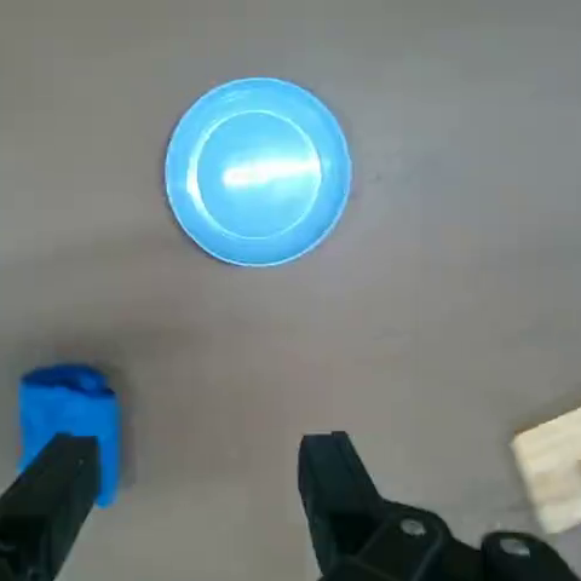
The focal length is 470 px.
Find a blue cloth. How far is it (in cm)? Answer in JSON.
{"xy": [63, 398], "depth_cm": 52.2}
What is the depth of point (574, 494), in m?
0.615
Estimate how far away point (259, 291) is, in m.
0.549
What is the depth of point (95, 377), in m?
0.532
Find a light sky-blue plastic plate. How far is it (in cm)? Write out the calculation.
Position in the image: (259, 168)
Edges: (257, 79), (257, 265)
Apparent size = 265 - 79 = 186 px
Real size ≈ 19.6 cm
Distance from the camera = focal length · real size / apparent size = 470 · 19.6 / 186 = 49.5 cm
